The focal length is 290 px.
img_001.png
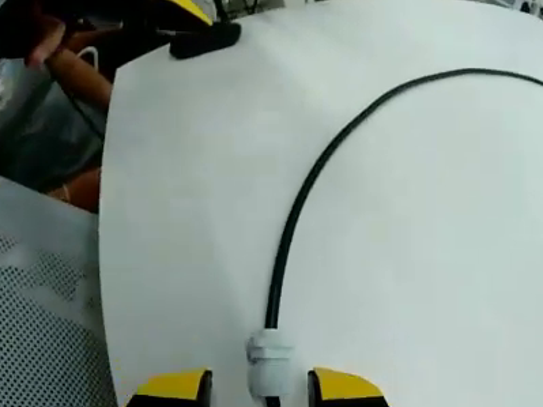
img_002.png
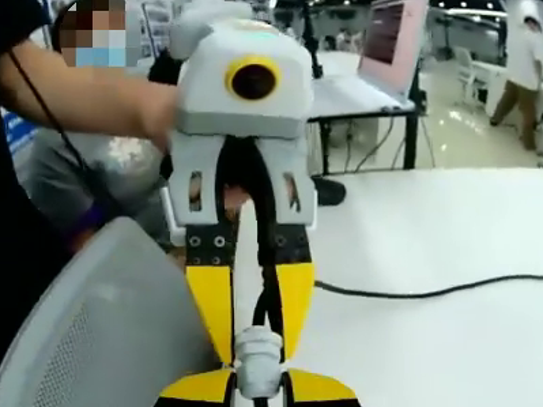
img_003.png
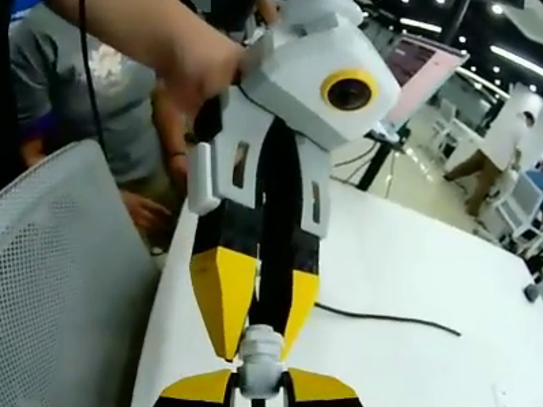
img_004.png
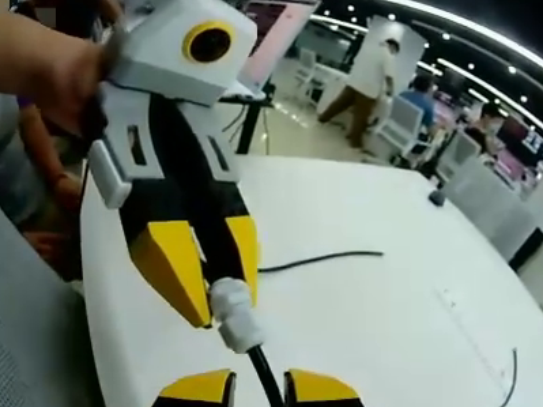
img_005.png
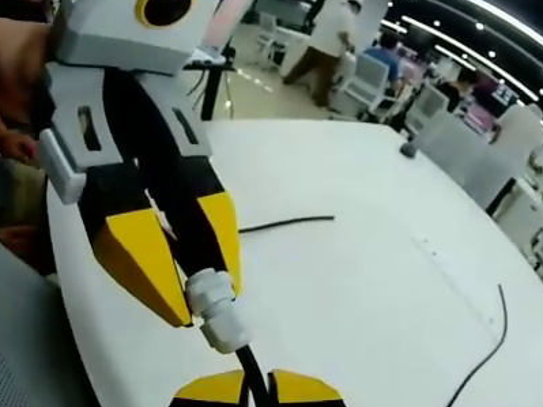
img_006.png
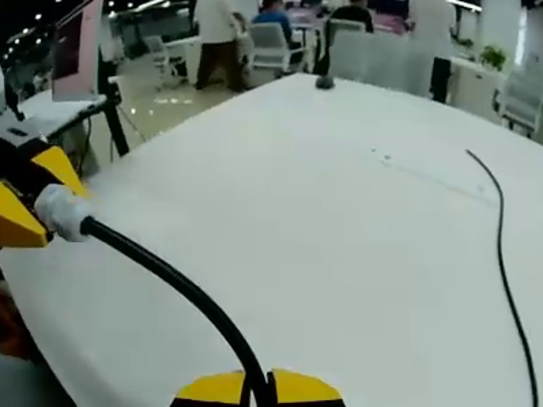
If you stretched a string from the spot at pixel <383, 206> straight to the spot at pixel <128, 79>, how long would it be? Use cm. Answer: Approx. 545 centimeters
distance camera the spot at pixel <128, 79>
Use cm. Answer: Approx. 450 centimeters
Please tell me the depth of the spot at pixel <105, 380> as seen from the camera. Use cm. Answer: Approx. 21 centimeters
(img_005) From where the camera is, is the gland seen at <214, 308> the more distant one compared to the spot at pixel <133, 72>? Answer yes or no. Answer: No
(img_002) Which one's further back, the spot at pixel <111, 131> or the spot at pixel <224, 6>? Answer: The spot at pixel <111, 131>
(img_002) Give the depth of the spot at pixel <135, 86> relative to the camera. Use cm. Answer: Approx. 23 centimeters
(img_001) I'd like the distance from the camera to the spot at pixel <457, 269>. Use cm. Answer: Approx. 14 centimeters
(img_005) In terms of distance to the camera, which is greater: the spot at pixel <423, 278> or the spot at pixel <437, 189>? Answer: The spot at pixel <437, 189>
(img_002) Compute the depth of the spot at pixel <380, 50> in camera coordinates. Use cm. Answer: Approx. 59 centimeters
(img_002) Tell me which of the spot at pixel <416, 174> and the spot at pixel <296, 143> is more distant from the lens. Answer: The spot at pixel <416, 174>
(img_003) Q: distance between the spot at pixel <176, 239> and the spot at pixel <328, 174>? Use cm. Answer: Approx. 25 centimeters
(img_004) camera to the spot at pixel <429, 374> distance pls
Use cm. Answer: Approx. 33 centimeters
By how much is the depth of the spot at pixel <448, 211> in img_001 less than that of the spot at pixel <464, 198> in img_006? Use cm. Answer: 27 centimeters
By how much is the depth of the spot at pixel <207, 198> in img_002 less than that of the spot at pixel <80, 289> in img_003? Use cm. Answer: 7 centimeters
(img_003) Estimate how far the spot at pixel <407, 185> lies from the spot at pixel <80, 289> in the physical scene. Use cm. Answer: Approx. 298 centimeters
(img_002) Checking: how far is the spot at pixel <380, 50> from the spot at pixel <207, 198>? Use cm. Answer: Approx. 65 centimeters
